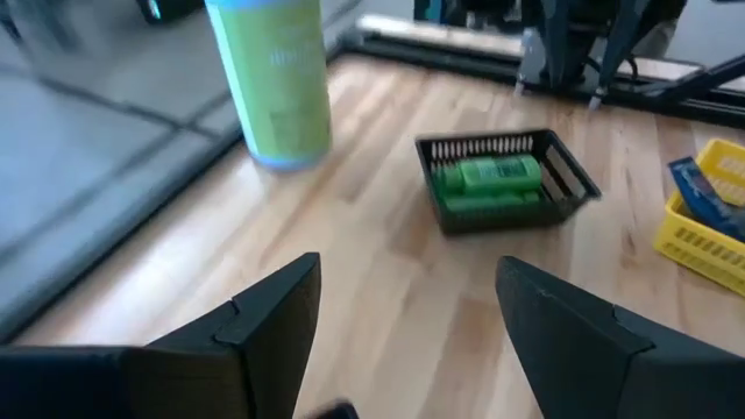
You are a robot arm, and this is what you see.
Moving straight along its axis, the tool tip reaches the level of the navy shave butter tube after 0.210 m.
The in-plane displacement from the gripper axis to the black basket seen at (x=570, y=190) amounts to 0.187 m right and 0.052 m down.
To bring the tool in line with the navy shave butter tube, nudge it right.
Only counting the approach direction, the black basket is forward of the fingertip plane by 0.268 m.
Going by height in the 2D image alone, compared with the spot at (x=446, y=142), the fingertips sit lower.
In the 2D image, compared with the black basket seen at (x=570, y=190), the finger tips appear lower.
